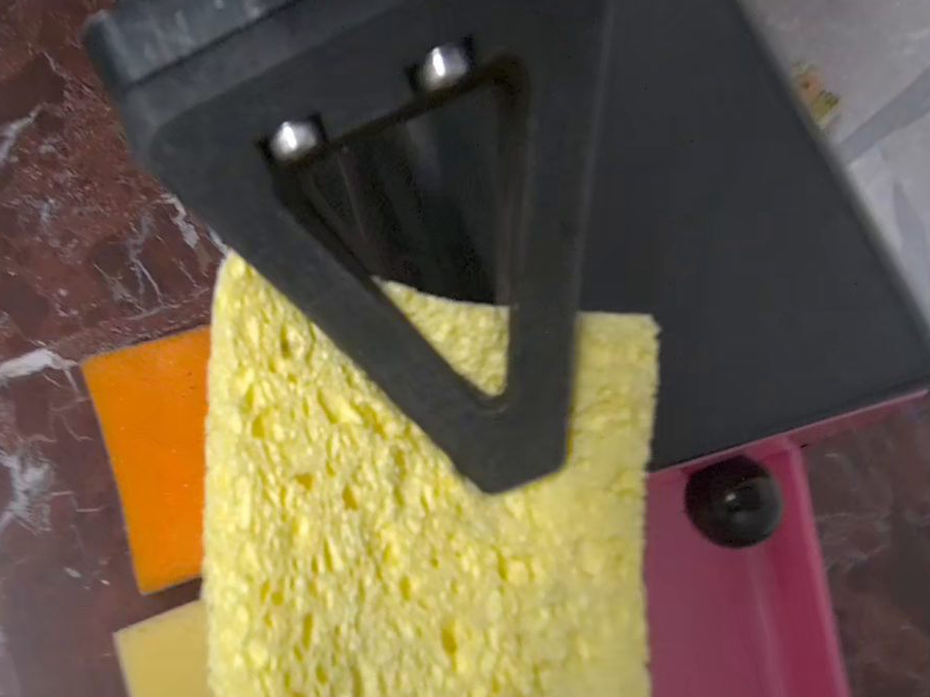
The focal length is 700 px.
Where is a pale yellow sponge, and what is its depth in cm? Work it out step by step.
Pixel: (424, 616)
Opposite edges: (208, 642), (645, 635)
Span in pixels = √((645 - 208)² + (642 - 635)²) = 437 px
Real span ≈ 6.9 cm
Depth = focal length × real span / span in pixels = 700 × 6.9 / 437 = 11.1 cm
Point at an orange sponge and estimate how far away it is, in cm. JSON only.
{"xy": [146, 383], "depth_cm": 35.4}
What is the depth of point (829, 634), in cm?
31.4
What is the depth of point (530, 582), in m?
0.111
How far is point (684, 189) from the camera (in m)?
0.243
